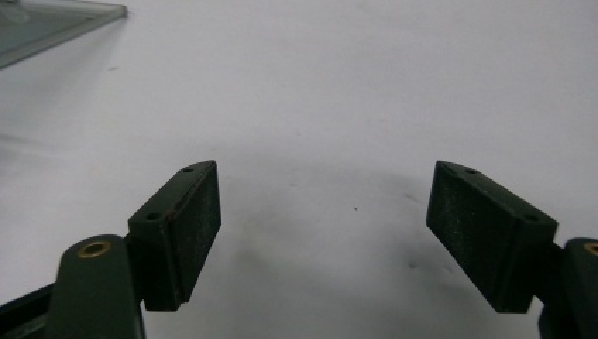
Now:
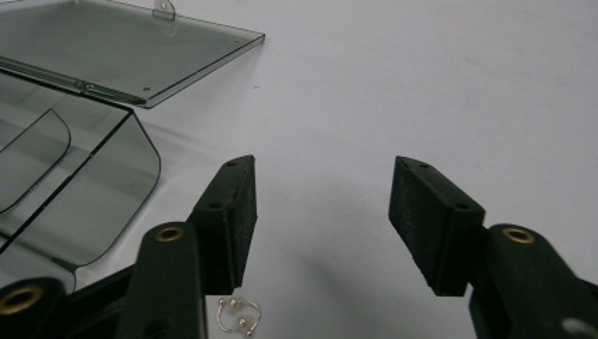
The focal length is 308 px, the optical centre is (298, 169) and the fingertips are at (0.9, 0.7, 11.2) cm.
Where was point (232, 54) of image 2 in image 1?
[73, 29]
